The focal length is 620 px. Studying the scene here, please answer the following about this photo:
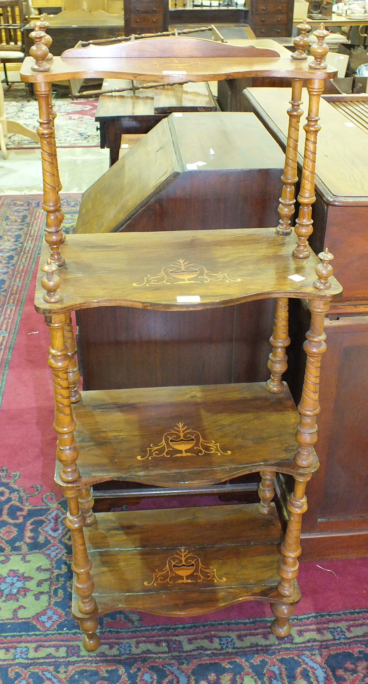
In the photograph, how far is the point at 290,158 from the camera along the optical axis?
158 cm

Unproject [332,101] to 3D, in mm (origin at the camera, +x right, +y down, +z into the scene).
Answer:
(582, -940, 2418)

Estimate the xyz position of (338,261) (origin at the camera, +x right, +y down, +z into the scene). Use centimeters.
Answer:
(40, -21, 160)

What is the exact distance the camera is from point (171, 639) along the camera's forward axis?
72.5 inches

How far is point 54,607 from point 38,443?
80cm

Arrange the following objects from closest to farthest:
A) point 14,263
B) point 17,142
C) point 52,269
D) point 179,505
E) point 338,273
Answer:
1. point 52,269
2. point 338,273
3. point 179,505
4. point 14,263
5. point 17,142

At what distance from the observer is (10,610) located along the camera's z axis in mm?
1910

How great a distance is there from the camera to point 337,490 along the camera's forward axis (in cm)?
196

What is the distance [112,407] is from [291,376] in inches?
23.5

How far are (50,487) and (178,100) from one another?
277 centimetres

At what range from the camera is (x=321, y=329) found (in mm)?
1461

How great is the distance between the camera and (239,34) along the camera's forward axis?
18.9 feet

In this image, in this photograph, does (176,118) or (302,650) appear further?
(176,118)

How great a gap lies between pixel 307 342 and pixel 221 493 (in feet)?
3.20

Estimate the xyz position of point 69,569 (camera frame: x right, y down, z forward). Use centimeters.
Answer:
(-38, 75, 204)

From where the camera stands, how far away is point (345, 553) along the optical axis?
6.81 feet

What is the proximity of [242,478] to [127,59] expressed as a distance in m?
1.48

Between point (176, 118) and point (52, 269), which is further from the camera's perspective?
point (176, 118)

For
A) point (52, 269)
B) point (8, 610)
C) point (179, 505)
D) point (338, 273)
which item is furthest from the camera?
point (179, 505)

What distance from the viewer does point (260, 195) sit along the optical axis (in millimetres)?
1922

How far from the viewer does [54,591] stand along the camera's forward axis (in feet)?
6.47

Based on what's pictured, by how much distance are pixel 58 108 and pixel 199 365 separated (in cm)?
609

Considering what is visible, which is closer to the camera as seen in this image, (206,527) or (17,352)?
(206,527)
